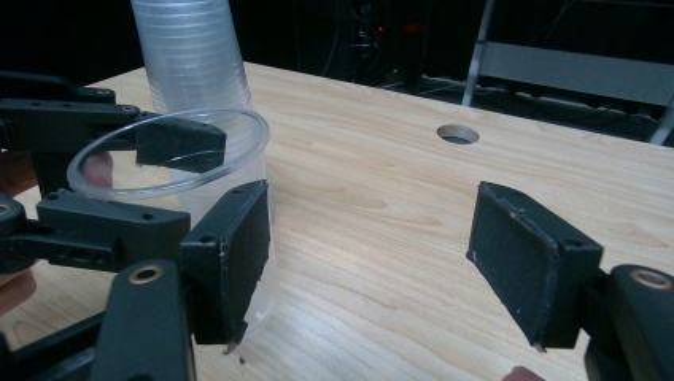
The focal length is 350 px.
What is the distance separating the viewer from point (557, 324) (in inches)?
2.49

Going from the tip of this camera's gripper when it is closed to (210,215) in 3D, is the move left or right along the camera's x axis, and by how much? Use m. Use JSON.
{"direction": "left", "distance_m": 0.040}

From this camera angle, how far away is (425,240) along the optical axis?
276 millimetres

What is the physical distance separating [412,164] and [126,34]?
124.8 cm

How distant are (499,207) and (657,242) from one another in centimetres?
29.8

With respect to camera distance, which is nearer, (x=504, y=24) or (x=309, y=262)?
(x=309, y=262)

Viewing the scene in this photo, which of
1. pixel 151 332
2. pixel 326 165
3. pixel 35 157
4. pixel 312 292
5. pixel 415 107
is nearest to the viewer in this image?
pixel 151 332

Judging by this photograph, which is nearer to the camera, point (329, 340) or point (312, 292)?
point (329, 340)

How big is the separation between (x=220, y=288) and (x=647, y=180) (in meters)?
0.428

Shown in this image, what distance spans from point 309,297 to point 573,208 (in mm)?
247

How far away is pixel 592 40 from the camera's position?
1.499 metres

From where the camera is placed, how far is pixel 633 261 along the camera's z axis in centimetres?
25.8

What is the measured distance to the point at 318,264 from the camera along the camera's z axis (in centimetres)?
25.6

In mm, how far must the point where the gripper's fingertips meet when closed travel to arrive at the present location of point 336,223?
180

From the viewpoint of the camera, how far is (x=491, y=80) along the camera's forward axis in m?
1.963

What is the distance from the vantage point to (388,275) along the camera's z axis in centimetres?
24.8

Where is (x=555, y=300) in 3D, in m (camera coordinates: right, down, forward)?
(0.039, 0.020, 0.061)

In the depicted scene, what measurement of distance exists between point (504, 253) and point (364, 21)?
6.541ft

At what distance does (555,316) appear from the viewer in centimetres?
6.2

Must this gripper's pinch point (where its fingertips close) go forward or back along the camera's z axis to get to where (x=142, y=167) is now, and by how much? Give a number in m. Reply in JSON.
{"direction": "forward", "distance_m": 0.038}

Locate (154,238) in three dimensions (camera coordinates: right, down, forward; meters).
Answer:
(-0.054, 0.015, 0.103)

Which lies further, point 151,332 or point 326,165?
point 326,165

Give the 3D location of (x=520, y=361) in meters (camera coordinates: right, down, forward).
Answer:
(0.107, 0.099, 0.199)

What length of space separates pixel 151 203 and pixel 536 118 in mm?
1980

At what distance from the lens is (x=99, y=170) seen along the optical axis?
12.9cm

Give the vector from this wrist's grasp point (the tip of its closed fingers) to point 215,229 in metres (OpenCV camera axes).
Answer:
(-0.036, 0.002, -0.035)

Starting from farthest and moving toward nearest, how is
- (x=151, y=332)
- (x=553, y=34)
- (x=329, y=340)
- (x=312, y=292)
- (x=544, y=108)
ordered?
1. (x=544, y=108)
2. (x=553, y=34)
3. (x=312, y=292)
4. (x=329, y=340)
5. (x=151, y=332)
